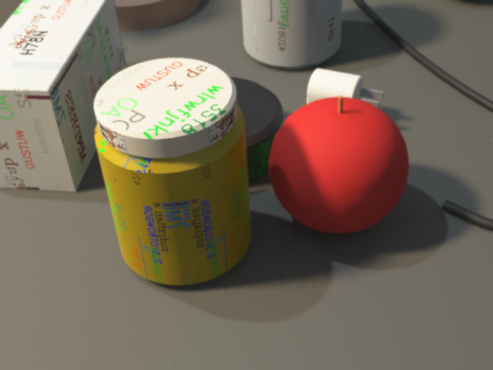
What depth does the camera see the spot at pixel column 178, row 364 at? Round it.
14 in.
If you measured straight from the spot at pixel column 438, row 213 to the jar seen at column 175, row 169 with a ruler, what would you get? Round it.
7 in.
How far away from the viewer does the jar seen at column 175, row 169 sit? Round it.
13 in.
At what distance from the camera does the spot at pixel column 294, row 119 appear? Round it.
16 in.
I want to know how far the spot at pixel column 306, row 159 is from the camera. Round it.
15 in.
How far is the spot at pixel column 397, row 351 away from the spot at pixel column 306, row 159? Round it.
4 in.
